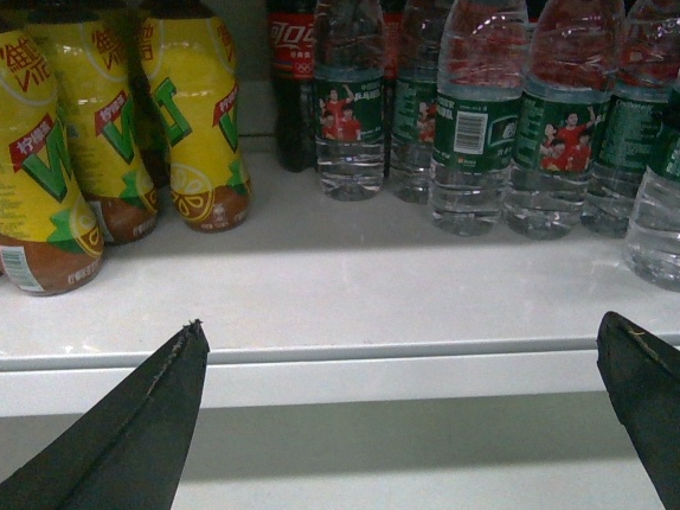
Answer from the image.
Lateral offset, tool tip to the cola bottle seen at (290, 72)? [centimeters] No need to be exact.
Around 7cm to the left.
I'd like the distance from the camera to the cola bottle seen at (290, 72). [centimeters] No need to be exact.
45cm or so.
